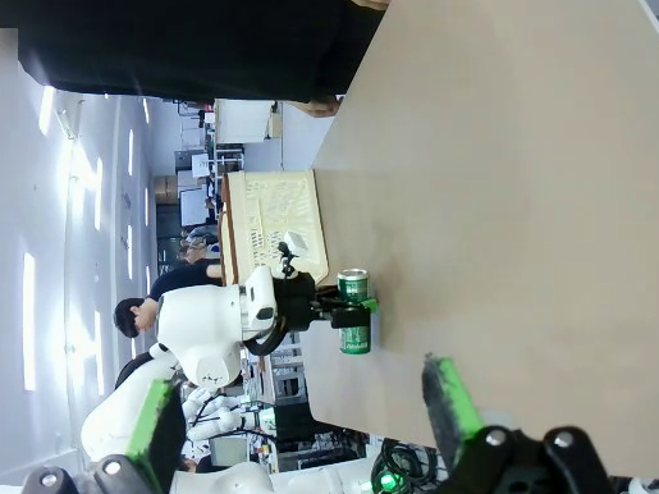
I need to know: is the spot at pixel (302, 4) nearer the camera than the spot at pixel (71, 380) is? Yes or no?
Yes
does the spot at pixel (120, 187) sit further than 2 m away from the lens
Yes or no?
Yes
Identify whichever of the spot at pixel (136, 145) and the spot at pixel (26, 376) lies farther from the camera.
spot at pixel (136, 145)
